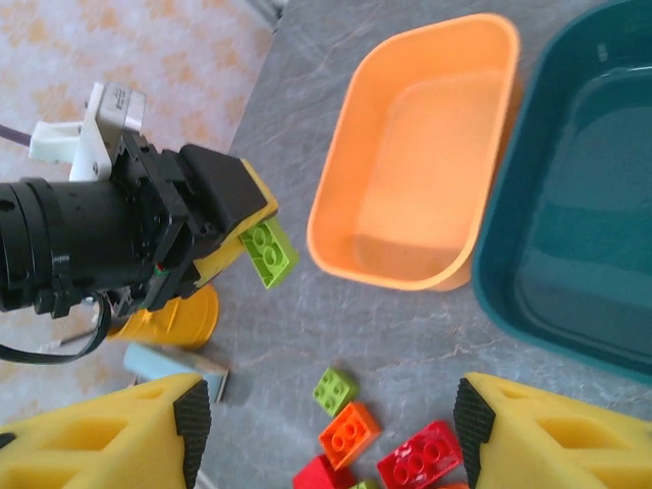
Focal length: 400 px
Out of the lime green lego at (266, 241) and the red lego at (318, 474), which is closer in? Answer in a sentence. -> The nearer one is the lime green lego.
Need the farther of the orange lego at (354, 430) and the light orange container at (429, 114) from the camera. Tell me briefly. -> The light orange container.
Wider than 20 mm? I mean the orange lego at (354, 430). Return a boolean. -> True
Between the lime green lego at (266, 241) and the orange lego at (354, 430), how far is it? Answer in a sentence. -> They're about 196 mm apart.
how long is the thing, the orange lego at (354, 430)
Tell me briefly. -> Estimated 52 mm.
